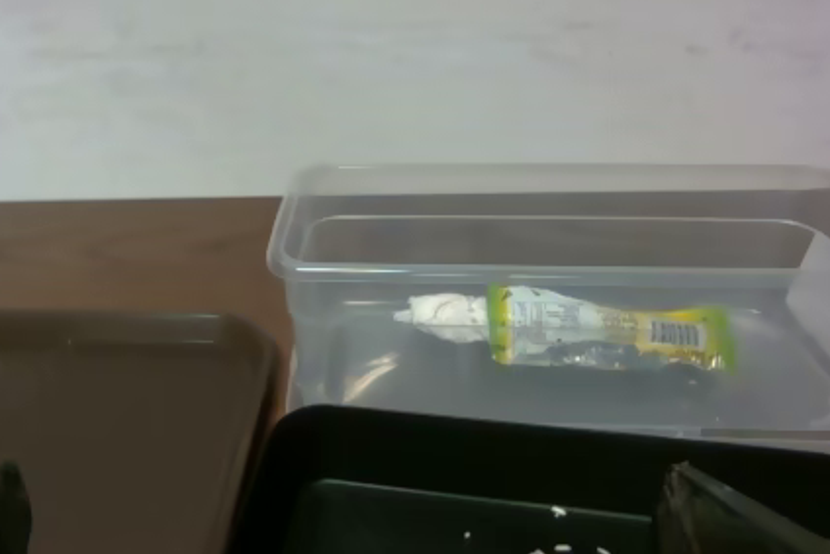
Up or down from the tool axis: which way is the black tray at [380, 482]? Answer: down
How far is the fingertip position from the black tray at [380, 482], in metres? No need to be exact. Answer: 0.22 m
